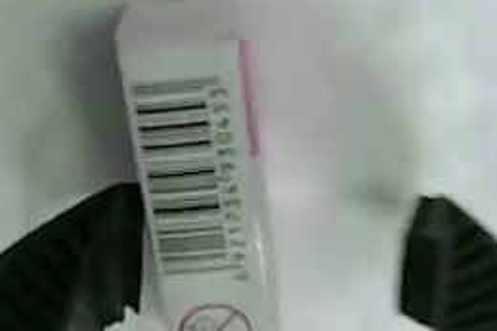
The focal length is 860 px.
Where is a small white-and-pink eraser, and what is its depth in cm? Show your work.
Pixel: (199, 199)
Edges: (146, 212), (265, 197)
Size in pixels = √((265 - 146)² + (212 - 197)²) = 120 px
Physical size ≈ 1.7 cm
Depth = focal length × physical size / size in pixels = 860 × 1.7 / 120 = 12.2 cm
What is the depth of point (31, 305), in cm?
10.5
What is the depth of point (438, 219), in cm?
12.5
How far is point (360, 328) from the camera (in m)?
0.150
